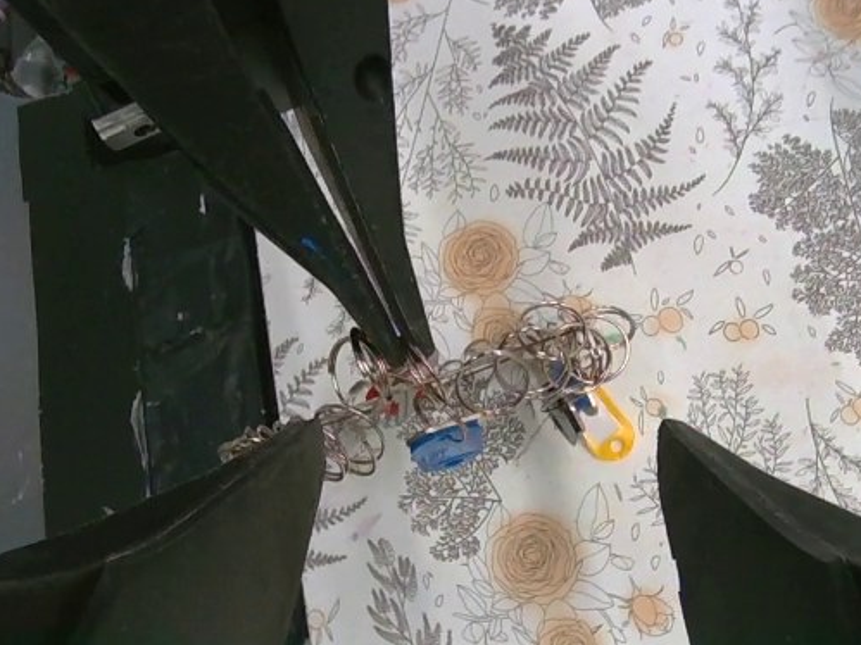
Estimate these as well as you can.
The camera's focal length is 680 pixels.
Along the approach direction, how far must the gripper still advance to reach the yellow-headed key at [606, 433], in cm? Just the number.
9.1
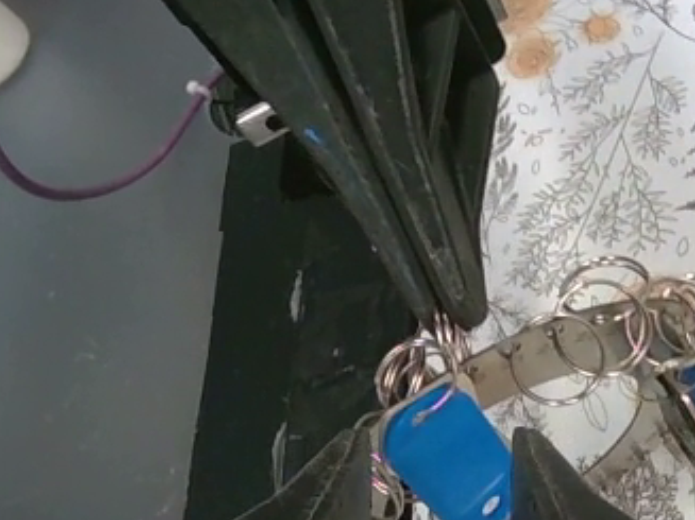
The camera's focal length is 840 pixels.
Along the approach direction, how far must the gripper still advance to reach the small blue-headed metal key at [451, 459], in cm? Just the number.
1.1
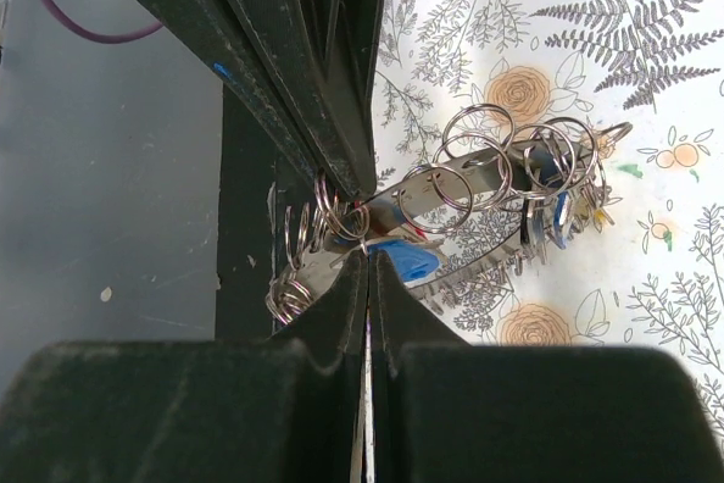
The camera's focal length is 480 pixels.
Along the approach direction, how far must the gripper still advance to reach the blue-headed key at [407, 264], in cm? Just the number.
1.6
